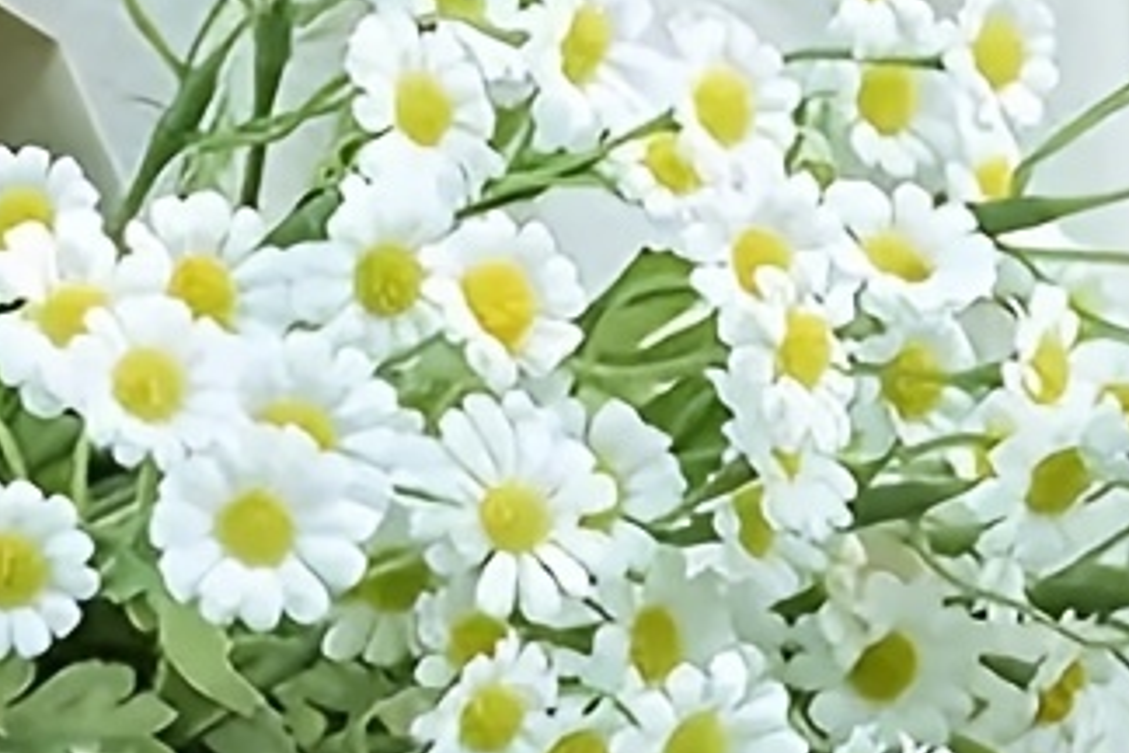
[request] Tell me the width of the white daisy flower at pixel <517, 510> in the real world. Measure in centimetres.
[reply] approx. 3.7 cm
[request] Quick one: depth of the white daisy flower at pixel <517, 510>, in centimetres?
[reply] approx. 83.4 cm
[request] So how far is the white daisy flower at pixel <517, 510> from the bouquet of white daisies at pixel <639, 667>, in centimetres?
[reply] approx. 4.0 cm
